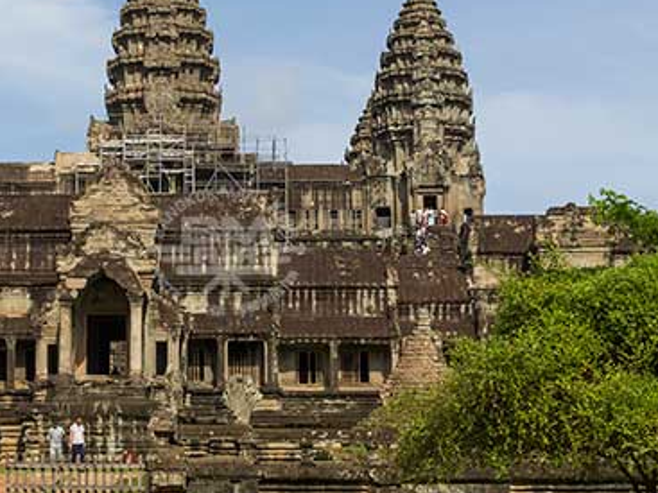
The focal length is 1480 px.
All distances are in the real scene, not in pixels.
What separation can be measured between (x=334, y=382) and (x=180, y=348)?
6.05m

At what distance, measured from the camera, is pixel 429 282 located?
186ft

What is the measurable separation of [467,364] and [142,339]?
25.6 meters

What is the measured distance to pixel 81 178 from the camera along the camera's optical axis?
7741 centimetres

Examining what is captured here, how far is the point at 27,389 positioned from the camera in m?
48.0

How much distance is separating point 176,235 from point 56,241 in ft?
15.6

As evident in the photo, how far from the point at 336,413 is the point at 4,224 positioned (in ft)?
48.4

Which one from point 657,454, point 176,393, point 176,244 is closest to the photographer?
point 657,454

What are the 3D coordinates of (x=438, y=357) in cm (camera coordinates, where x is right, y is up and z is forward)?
(338, -346, 4644)

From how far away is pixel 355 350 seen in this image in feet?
176

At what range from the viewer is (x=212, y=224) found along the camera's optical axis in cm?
5458

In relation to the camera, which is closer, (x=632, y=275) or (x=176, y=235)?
(x=632, y=275)

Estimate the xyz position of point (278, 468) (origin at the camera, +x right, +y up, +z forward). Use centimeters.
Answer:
(-101, -442, 2945)

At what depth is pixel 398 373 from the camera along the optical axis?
1827 inches

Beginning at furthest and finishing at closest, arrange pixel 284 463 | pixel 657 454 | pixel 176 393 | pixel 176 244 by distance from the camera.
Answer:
pixel 176 244
pixel 176 393
pixel 284 463
pixel 657 454

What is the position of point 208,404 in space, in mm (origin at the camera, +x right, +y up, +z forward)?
(-3845, -5044, 47187)

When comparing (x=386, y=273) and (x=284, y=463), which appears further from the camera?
(x=386, y=273)

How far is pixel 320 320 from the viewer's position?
174ft

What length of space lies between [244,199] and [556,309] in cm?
3608

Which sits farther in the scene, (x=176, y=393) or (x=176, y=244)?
(x=176, y=244)

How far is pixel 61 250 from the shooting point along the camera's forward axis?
51.3 metres

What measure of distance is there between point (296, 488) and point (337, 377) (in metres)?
23.8

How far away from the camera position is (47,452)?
3904 cm
